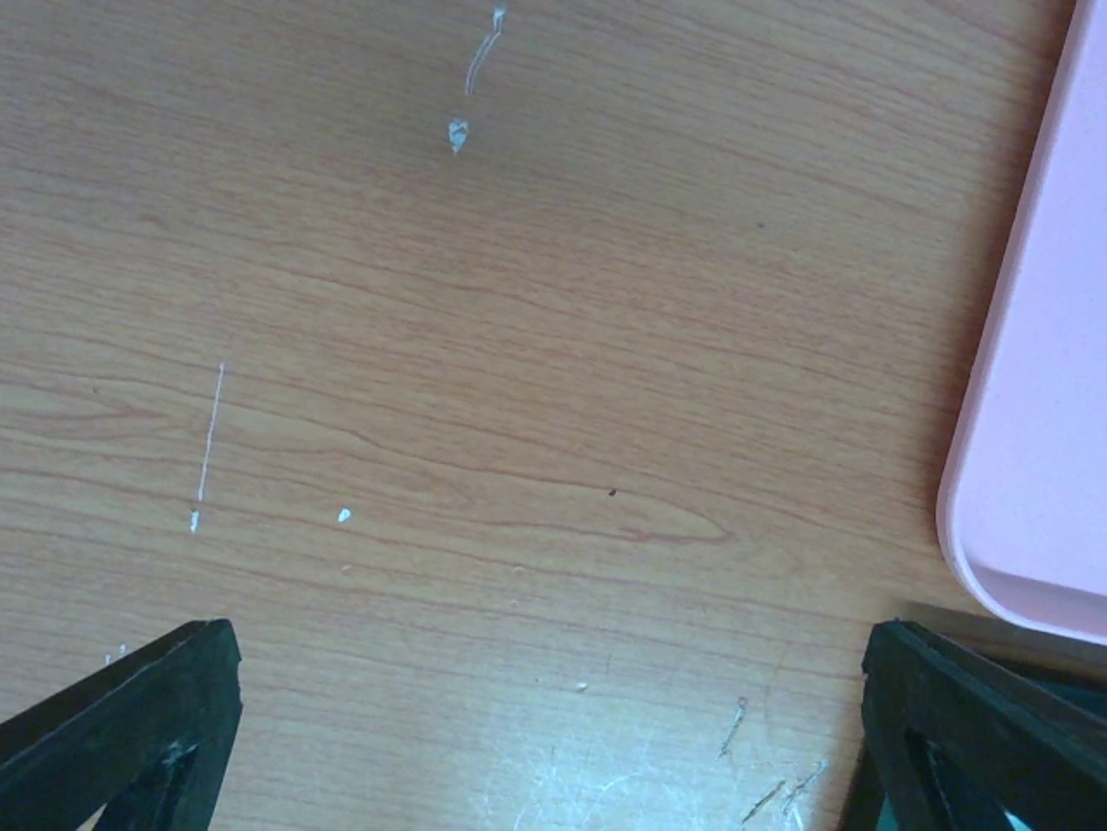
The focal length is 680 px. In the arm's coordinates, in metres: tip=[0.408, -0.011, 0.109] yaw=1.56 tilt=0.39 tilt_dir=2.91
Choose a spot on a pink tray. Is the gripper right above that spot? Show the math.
Pink tray: pixel (1024, 483)
Going straight down, the gripper lands at: (522, 523)
Error right in the image: about 0.148 m
Error up in the image: about 0.009 m
Image right, in the arm's axes = (cos(yaw), sin(yaw)) = (cos(1.56), sin(1.56)) = (0.011, 1.000)
Image up, in the arm's axes = (-sin(yaw), cos(yaw)) = (-1.000, 0.011)
Move = error right * image right + error up * image up = 0.148 * (0.011, 1.000) + 0.009 * (-1.000, 0.011) = (-0.007, 0.148) m
Target = tip + move = (0.408, -0.011) + (-0.007, 0.148) = (0.401, 0.137) m
Length of the move = sqrt((-0.007)^2 + 0.148^2) = 0.148 m
Lined up (within 0.02 m)? 0.148 >= 0.02, so no
